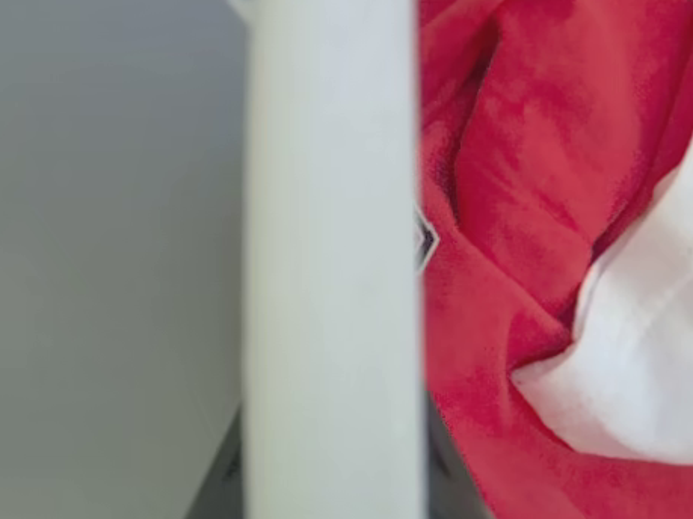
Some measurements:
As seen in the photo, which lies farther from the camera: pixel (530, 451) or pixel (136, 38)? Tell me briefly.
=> Comparing pixel (136, 38) and pixel (530, 451), the more distant object is pixel (136, 38).
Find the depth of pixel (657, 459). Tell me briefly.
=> In camera coordinates, pixel (657, 459) has a depth of 5.1 in.
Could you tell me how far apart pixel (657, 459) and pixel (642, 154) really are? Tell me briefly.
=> distance from pixel (657, 459) to pixel (642, 154) is roughly 2.2 in
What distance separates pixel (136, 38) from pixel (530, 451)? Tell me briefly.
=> The distance of pixel (136, 38) from pixel (530, 451) is about 5.4 in.
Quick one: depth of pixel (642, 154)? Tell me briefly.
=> The distance between the lens and pixel (642, 154) is 5.7 in.
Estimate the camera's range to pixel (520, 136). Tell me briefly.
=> In this image, the depth of pixel (520, 136) is roughly 5.3 in.
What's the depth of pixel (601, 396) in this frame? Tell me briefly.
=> Pixel (601, 396) has a depth from the camera of 4.9 in.
